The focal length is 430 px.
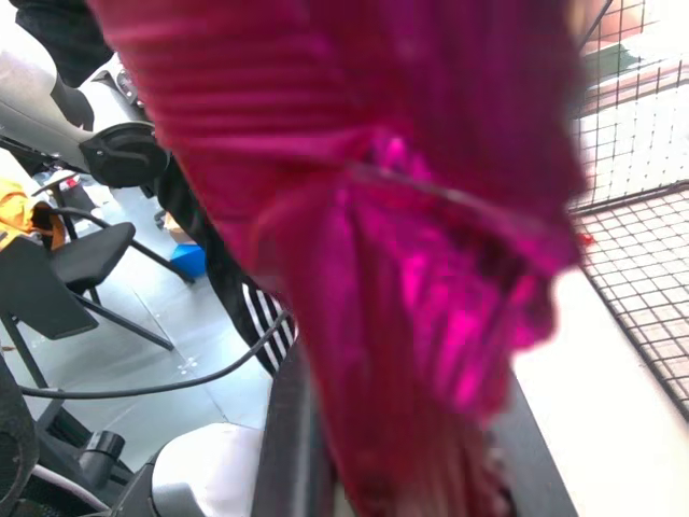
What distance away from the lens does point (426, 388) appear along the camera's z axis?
63 millimetres

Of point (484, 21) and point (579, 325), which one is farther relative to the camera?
point (579, 325)

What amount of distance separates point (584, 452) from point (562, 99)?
213 mm

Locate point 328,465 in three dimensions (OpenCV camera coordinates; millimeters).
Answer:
(-2, 30, 61)

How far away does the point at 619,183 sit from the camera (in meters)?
0.363

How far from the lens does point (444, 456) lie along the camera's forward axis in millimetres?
62

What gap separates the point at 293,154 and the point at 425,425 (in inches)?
1.73

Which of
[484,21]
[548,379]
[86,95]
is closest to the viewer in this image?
[484,21]

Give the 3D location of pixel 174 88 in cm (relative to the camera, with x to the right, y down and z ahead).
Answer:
(-2.3, -2.3, 5.8)

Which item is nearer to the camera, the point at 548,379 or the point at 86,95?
the point at 548,379

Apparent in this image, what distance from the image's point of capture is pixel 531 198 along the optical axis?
0.059m

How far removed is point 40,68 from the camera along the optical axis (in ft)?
0.934

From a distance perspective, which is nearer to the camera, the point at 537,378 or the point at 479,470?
the point at 479,470

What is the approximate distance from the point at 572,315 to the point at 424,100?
264 mm

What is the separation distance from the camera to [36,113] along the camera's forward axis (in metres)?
0.292

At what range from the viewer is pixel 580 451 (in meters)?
0.209

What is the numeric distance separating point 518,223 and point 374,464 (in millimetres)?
41

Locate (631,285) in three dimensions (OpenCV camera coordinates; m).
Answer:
(0.192, 0.020, 0.276)

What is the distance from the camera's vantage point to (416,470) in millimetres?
62

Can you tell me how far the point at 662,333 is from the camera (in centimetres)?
24.3

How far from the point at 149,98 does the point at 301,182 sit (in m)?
0.027

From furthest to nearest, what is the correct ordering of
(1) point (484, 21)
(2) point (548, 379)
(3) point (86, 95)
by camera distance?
(3) point (86, 95), (2) point (548, 379), (1) point (484, 21)

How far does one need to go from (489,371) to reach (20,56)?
13.51 inches
